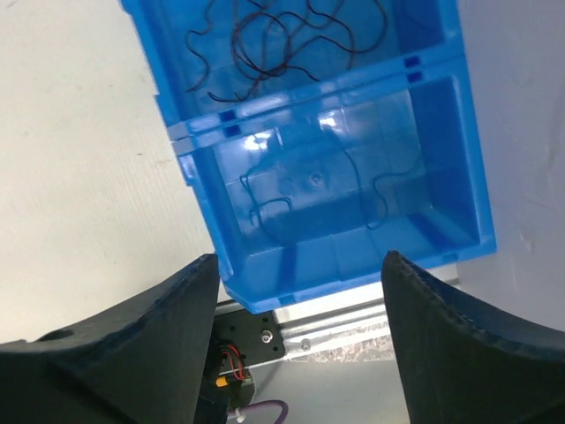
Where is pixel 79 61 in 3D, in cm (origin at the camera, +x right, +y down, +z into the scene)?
(-19.9, -14.8, 38.0)

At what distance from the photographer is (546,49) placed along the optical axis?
17.2 cm

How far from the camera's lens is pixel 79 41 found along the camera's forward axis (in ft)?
1.232

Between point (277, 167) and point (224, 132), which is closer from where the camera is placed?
point (224, 132)

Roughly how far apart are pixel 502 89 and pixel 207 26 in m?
0.267

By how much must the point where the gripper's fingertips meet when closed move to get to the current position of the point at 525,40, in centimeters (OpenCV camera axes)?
(11.8, -10.5, 3.7)

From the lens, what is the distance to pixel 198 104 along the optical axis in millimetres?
378

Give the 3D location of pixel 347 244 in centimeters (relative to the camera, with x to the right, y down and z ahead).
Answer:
(6.4, 3.1, 37.4)

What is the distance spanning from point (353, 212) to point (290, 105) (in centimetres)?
16.5

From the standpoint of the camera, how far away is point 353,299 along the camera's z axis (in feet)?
1.431

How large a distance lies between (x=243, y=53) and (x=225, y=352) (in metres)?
0.326

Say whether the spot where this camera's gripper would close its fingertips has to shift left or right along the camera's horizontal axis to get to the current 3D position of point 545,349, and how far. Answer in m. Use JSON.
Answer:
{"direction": "right", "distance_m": 0.033}

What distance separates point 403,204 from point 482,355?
345 mm

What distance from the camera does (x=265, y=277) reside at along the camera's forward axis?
1.169 feet

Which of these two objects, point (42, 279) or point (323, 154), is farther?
point (42, 279)

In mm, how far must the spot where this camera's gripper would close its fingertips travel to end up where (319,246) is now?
246

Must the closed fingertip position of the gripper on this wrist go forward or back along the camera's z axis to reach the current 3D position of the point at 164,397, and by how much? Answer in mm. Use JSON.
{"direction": "back", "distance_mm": 57}

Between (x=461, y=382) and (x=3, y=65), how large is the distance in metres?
0.474

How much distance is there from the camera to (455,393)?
0.254 feet

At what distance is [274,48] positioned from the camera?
0.362 metres

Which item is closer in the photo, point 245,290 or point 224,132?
point 224,132

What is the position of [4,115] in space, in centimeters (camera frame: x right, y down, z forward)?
(-28.2, -9.8, 39.7)

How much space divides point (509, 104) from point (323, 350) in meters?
0.340

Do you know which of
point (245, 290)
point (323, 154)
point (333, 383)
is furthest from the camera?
point (333, 383)

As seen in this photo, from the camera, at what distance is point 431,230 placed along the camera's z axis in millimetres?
344

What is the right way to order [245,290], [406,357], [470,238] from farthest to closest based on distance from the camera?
[245,290] → [470,238] → [406,357]

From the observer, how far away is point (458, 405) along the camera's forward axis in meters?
0.076
